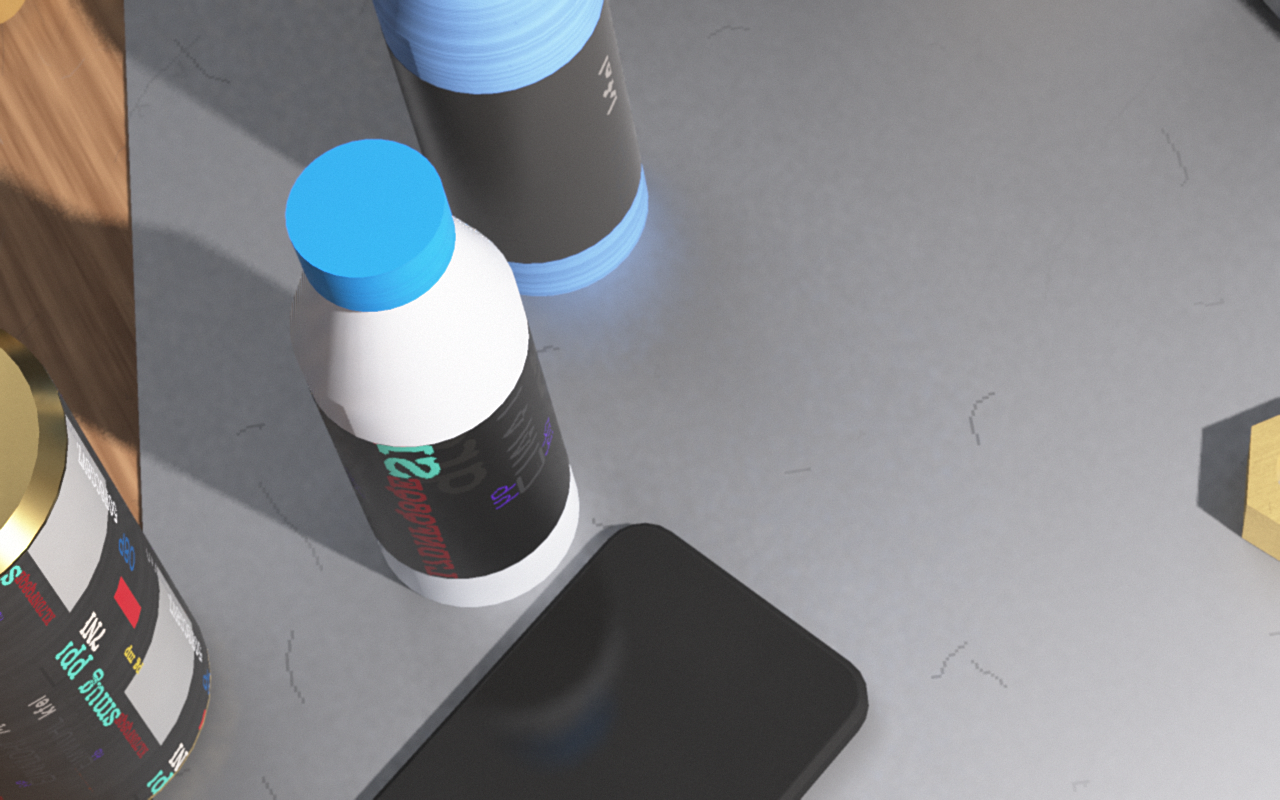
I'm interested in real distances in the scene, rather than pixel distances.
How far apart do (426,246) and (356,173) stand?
0.071 ft

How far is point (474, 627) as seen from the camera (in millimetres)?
672

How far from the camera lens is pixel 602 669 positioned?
2.150 ft

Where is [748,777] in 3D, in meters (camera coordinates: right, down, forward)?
(0.023, 0.079, 0.640)

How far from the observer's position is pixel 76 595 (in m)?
0.585

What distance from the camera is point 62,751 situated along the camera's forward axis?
2.032 ft

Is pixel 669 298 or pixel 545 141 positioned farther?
pixel 669 298

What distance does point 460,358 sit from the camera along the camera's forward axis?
0.590 m

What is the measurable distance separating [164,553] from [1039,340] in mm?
202

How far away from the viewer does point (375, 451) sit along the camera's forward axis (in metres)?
0.611

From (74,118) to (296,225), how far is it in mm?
198

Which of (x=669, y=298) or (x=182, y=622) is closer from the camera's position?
(x=182, y=622)

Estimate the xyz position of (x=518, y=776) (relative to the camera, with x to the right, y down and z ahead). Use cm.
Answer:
(-2.6, 7.9, 64.6)

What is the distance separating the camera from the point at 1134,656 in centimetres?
65.2

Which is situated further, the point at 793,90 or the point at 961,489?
the point at 793,90

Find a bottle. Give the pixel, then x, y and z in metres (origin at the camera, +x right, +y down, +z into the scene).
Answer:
(427, 378), at (-0.041, -0.004, 0.589)

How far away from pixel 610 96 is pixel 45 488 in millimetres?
165

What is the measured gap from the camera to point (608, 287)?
27.90 inches
